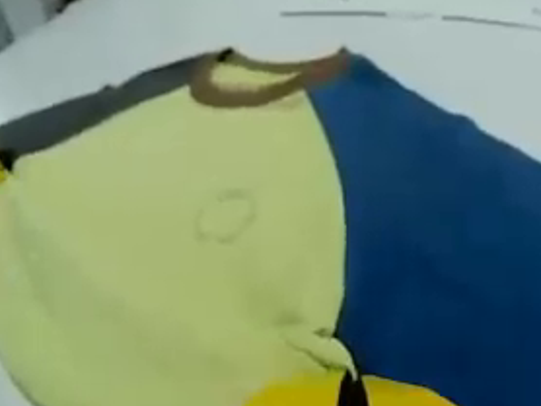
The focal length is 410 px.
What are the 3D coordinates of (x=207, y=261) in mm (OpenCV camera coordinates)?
(-28, 25, 176)

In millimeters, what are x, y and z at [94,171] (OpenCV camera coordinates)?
(-124, -21, 270)

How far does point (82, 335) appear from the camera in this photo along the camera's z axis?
0.545ft

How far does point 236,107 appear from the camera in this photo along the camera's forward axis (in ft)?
0.874

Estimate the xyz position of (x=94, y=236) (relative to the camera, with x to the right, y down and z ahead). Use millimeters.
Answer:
(-98, 18, 214)

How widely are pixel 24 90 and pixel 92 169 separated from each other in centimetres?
46.5

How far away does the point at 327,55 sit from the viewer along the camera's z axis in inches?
10.86

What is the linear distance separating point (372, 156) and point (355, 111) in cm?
4.2

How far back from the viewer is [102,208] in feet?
0.760

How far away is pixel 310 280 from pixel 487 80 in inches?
6.57

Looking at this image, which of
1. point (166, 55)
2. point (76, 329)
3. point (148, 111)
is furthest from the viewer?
point (166, 55)

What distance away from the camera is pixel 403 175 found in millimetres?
175

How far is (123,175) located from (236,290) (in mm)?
133

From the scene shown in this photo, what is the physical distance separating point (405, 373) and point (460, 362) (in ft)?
0.057

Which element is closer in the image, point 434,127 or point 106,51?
point 434,127

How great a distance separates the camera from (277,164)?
209 mm

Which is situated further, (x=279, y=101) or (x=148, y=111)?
(x=148, y=111)

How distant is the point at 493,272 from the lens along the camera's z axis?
12.7 centimetres

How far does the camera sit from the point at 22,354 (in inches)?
6.55

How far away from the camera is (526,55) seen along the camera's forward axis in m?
0.224

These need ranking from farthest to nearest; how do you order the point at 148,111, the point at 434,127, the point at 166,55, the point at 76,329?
the point at 166,55
the point at 148,111
the point at 434,127
the point at 76,329

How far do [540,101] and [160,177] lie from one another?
0.722ft

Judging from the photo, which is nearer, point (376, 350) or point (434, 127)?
point (376, 350)
